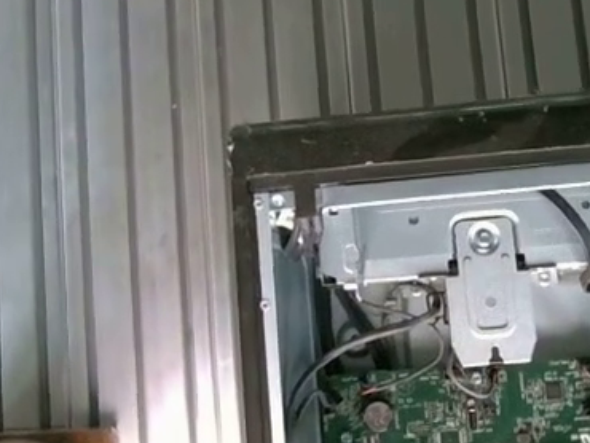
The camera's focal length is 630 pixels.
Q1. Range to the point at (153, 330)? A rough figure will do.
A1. about 50cm

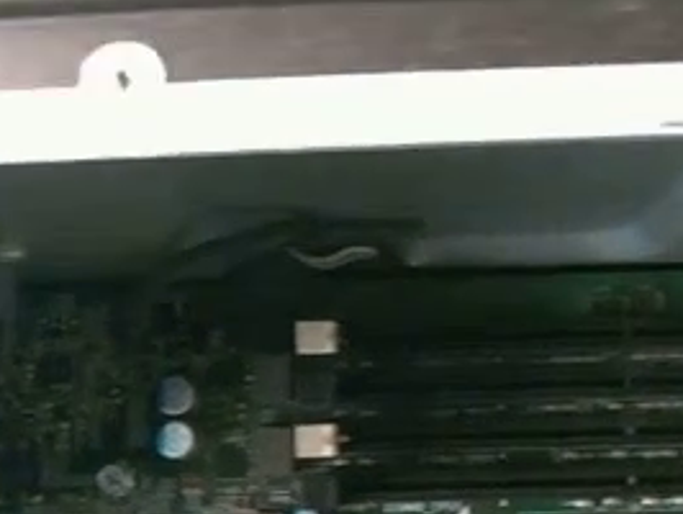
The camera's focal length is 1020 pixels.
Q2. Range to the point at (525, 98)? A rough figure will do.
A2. about 7cm

